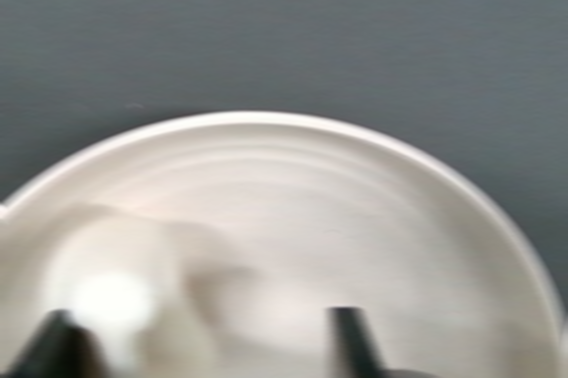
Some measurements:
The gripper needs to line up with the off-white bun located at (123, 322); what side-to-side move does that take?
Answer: 18 mm left
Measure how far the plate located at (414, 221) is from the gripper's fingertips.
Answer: 73 mm
